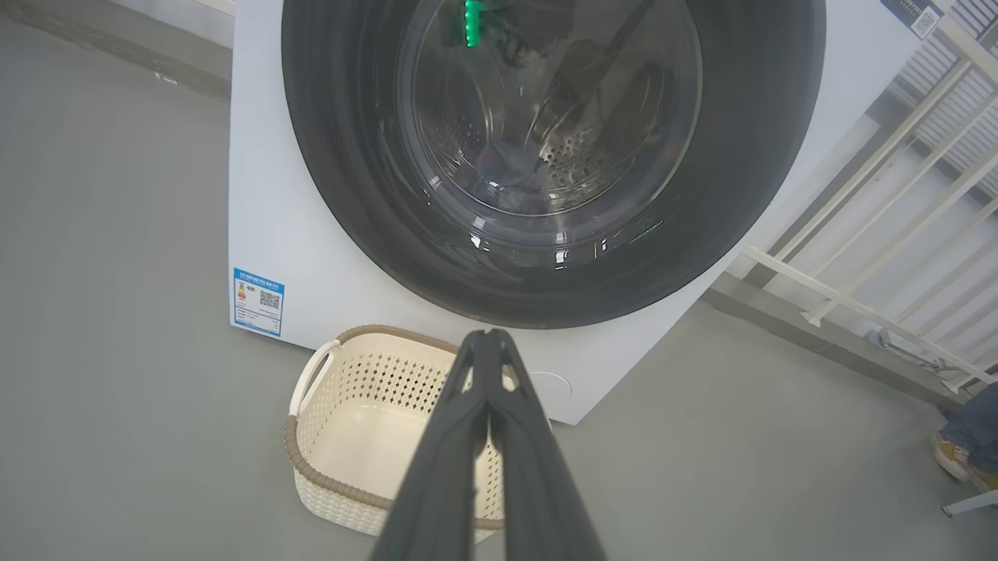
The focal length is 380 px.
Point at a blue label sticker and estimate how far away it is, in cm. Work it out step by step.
Pixel: (258, 293)
Edges: (234, 300), (282, 304)
Size in pixels = √((282 - 234)² + (304 - 300)²) = 48 px
Physical size ≈ 6.9 cm
Distance = focal length · physical size / size in pixels = 380 · 6.9 / 48 = 54.6 cm
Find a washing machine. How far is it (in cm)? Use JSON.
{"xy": [514, 160], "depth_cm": 42.7}
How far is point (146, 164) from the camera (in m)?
0.739
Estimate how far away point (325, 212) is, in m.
0.442
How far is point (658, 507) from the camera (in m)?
0.615
